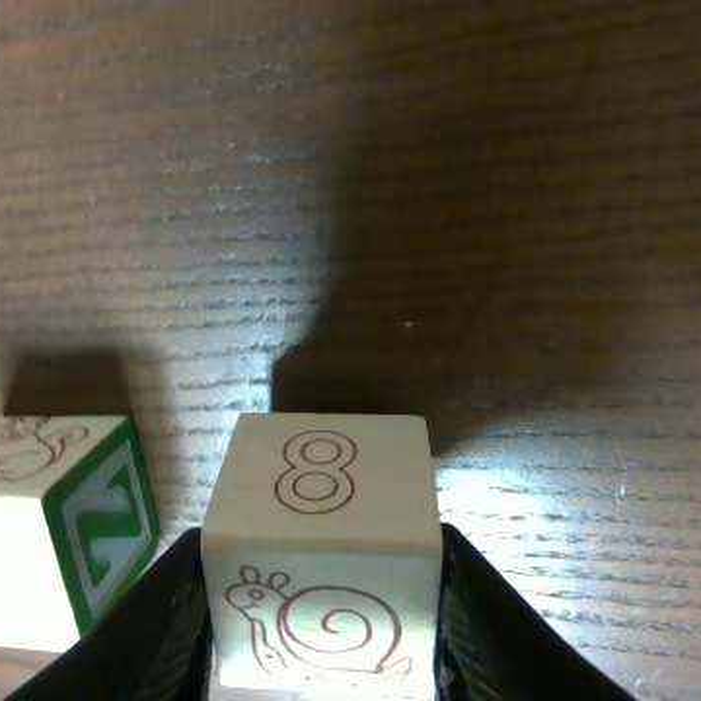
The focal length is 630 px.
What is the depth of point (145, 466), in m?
0.123
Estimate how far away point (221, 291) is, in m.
0.109
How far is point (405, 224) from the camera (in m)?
0.099
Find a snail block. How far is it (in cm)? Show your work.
Position in the image: (322, 526)
Opposite edges: (203, 549), (440, 558)
Apparent span = √((440 − 203)² + (558 − 549)²) = 237 px
Real span ≈ 2.9 cm
Depth = focal length × real span ÷ apparent span = 630 × 2.9 ÷ 237 = 7.7 cm
